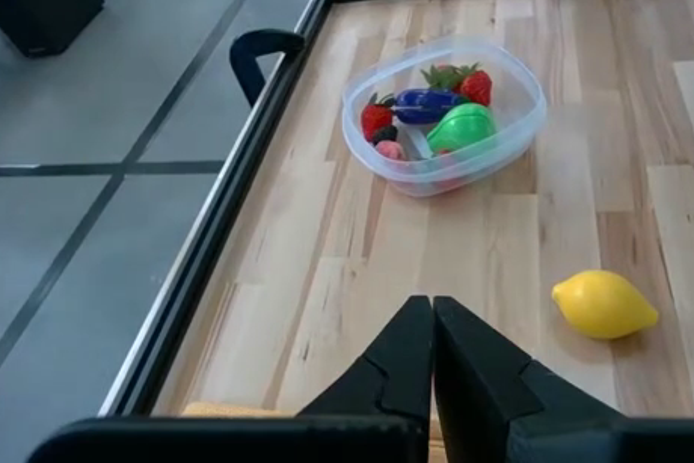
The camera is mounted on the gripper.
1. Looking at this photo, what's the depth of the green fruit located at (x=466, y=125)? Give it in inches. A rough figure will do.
17 inches
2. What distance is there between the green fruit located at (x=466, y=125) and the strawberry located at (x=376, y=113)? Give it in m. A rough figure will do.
0.11 metres
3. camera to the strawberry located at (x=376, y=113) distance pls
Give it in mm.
493 millimetres
